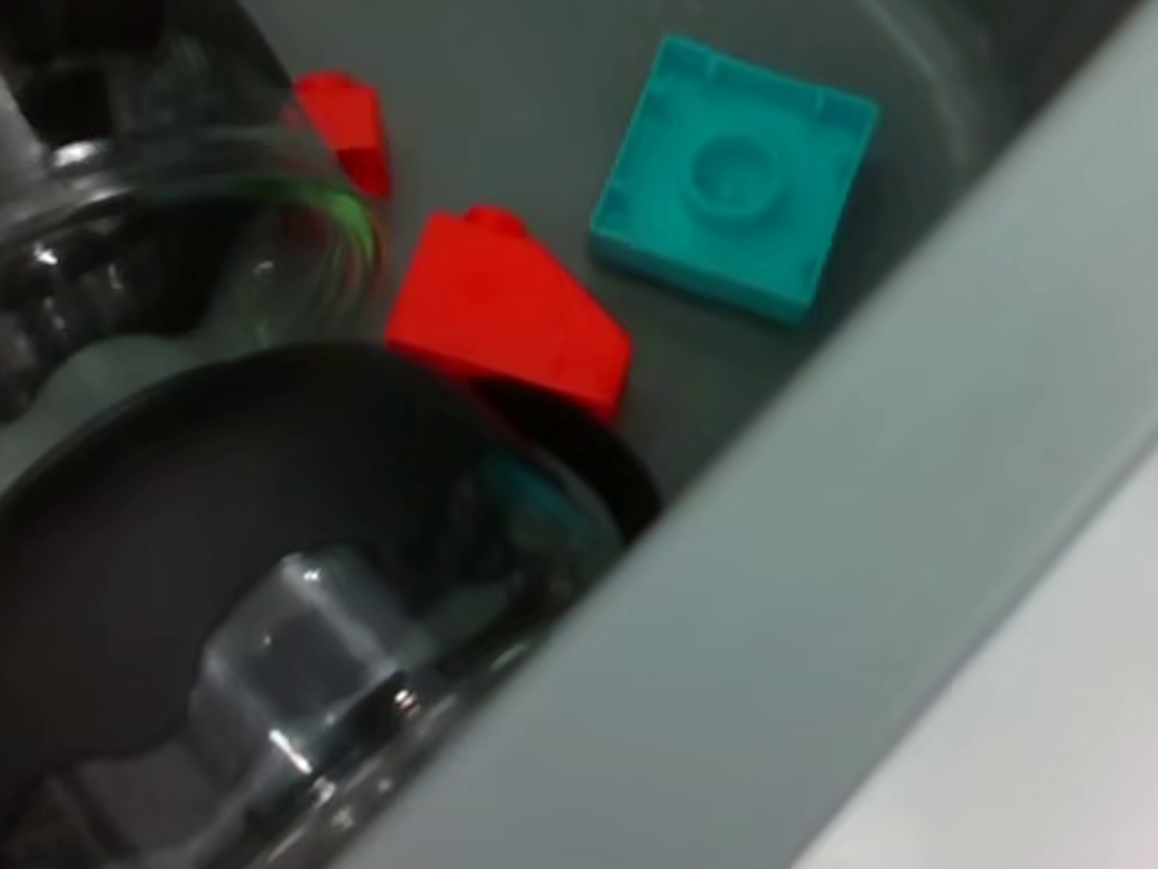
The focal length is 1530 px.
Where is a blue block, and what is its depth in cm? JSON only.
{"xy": [742, 154], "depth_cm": 21.6}
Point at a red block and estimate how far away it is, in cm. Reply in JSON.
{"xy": [491, 305], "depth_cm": 20.1}
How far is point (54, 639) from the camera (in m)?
0.131
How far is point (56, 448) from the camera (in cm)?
14.7
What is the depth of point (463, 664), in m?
0.139
